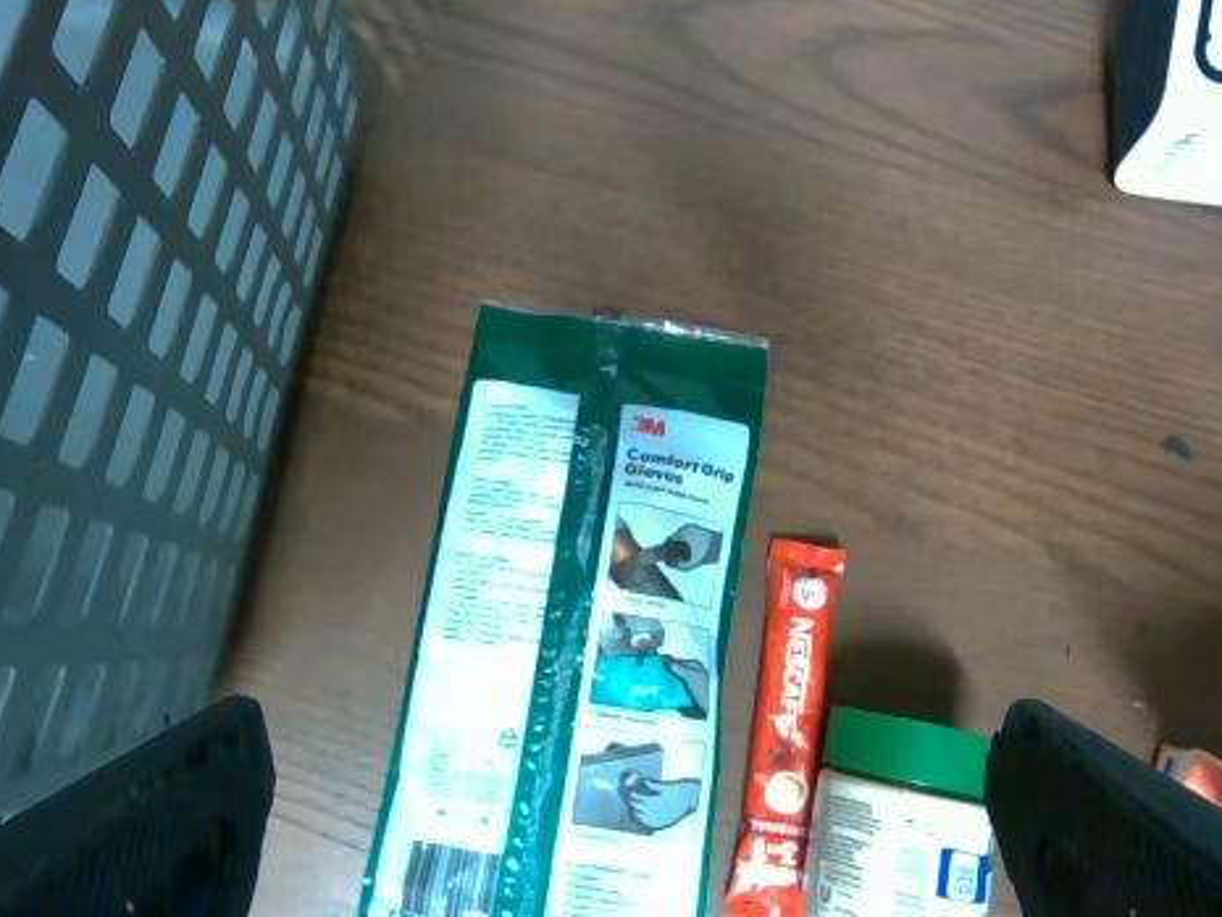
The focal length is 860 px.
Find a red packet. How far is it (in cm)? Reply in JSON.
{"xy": [808, 566], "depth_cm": 37.9}
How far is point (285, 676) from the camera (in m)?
0.362
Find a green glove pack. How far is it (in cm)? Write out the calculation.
Location: (545, 815)
Edge pixels: (423, 608), (723, 642)
Apparent span = sqrt((723 - 423)^2 + (642 - 608)^2) = 302 px
Real span: about 12.9 cm
Distance from the camera = focal length * real span / apparent span = 860 * 12.9 / 302 = 36.7 cm
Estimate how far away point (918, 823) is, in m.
0.300
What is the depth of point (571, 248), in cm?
42.2
